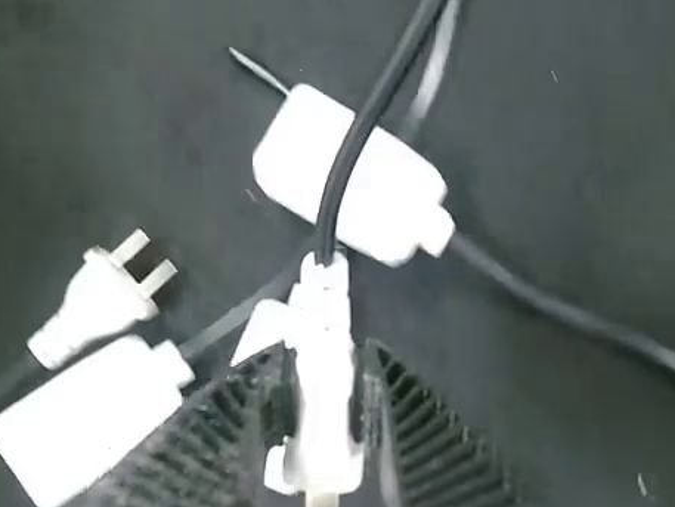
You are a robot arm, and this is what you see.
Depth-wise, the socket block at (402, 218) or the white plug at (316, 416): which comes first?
white plug
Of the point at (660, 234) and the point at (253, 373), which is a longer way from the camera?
point at (660, 234)
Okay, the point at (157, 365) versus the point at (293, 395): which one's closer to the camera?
point at (293, 395)
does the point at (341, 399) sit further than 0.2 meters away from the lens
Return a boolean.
False
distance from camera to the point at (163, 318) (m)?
0.218
